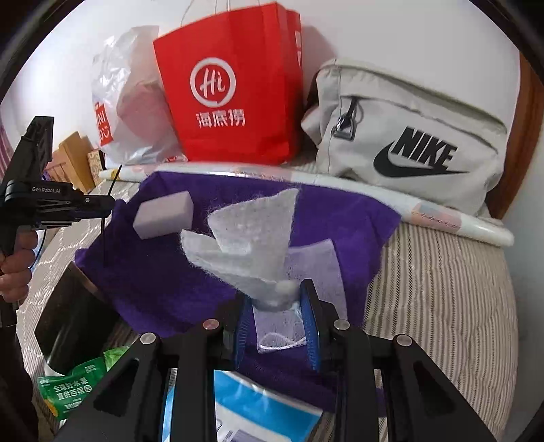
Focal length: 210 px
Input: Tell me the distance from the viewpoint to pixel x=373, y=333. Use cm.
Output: Roughly 16.5 centimeters.
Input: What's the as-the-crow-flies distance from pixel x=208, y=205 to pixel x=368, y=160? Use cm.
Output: I get 22.8 centimeters.
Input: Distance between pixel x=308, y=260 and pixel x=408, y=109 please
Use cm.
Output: The distance is about 23.1 centimeters.
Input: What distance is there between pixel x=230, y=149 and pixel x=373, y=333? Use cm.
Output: Close to 34.2 centimeters.
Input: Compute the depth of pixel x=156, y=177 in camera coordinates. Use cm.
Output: 30.1 centimeters.
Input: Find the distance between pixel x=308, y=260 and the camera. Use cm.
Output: Its depth is about 20.1 centimeters.
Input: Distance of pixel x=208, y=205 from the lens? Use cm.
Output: I'd say 28.4 centimeters.
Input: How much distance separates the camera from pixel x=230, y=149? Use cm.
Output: Its depth is about 34.2 centimeters.
